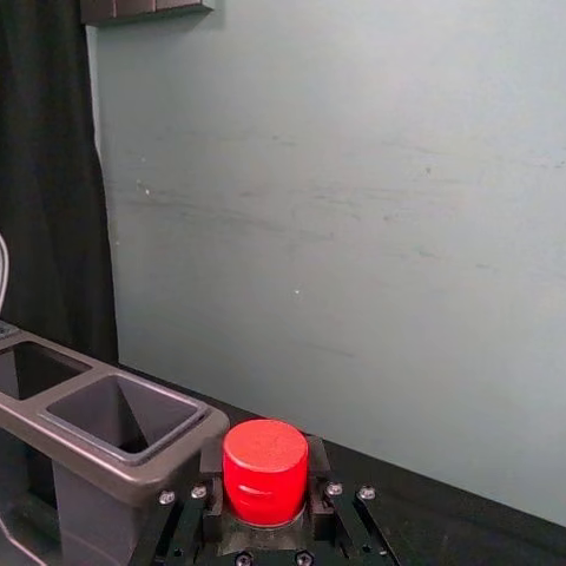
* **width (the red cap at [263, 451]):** 2.4 centimetres
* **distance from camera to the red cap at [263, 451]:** 13.6 centimetres
